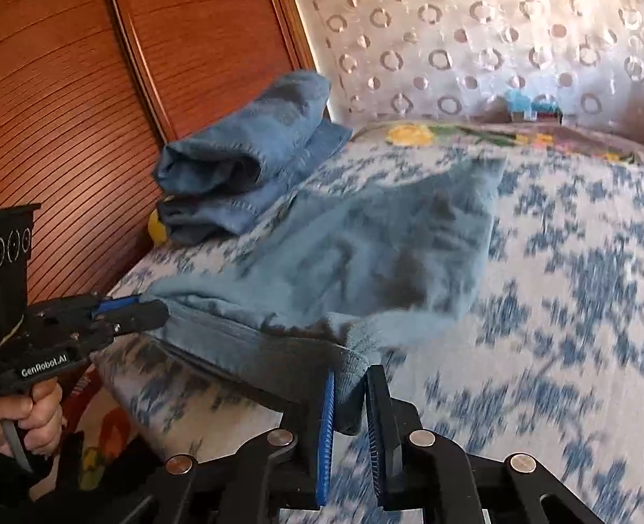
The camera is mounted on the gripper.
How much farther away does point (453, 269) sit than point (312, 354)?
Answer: 8.9 centimetres
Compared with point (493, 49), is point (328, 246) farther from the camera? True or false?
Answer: false
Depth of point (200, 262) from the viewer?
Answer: 37.2 centimetres
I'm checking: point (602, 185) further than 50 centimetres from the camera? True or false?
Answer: false
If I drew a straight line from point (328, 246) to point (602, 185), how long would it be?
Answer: 32.3 centimetres
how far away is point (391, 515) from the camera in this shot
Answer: 12.3 centimetres
